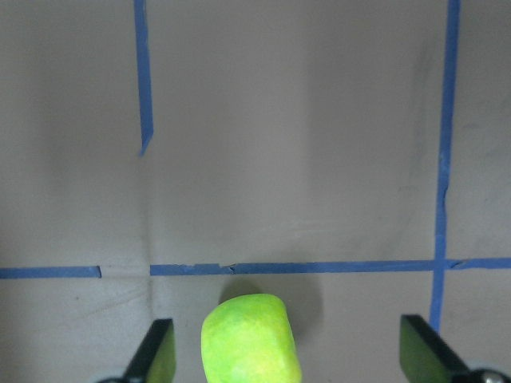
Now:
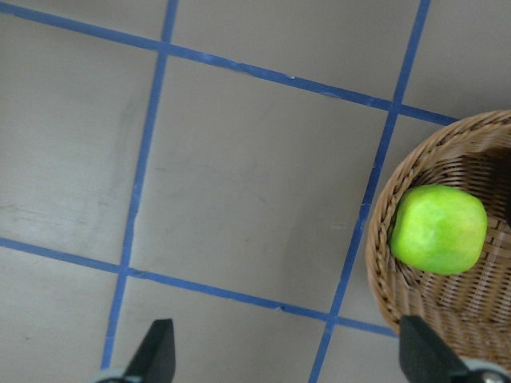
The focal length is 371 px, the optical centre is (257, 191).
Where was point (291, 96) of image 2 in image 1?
out of view
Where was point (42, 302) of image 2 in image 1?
[344, 330]
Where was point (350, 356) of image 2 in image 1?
out of view
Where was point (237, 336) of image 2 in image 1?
out of view
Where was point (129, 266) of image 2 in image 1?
[446, 257]
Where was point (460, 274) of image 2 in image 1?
out of view
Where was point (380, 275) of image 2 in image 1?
out of view
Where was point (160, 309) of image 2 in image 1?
[491, 303]
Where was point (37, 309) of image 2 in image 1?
[339, 339]
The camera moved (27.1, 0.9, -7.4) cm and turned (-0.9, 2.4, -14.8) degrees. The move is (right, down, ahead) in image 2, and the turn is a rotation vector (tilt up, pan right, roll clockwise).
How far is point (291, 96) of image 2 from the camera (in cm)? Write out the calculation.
Match in image 1: out of view, so can't triangulate
Depth ≈ 37.0 cm
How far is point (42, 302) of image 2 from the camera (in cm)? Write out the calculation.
Match in image 1: (344, 330)
Lens distortion: small
With the camera's turn undone = (344, 330) rotated by (0.9, -2.4, 14.8) degrees = (290, 338)
Disparity in x = 290 - 42 = 248 px
Pixels from centre = 290 - 257 = 33 px
Depth = (focal length * move right - pixels from centre * move ahead) / disparity = (371 * 27.1 - 33 * (-7.4)) / 248 = (10054.1 - (-244.2)) / 248 = 10298.3 / 248 = 41.5 cm
